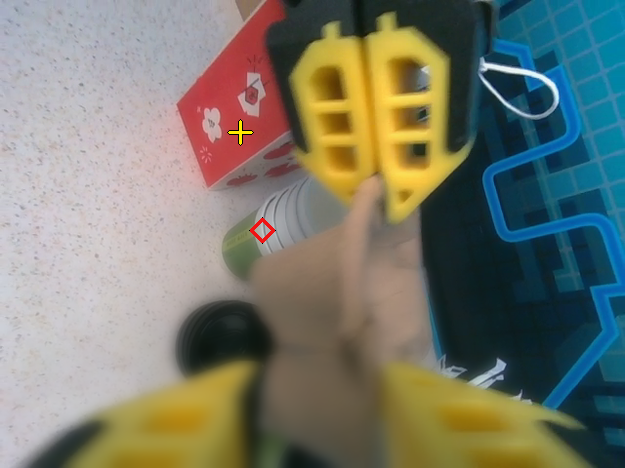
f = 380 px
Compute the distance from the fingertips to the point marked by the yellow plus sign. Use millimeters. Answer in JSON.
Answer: {"value_mm": 330}
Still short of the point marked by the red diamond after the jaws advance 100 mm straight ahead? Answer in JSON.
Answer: {"value": true}
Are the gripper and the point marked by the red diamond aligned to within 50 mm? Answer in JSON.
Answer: {"value": false}
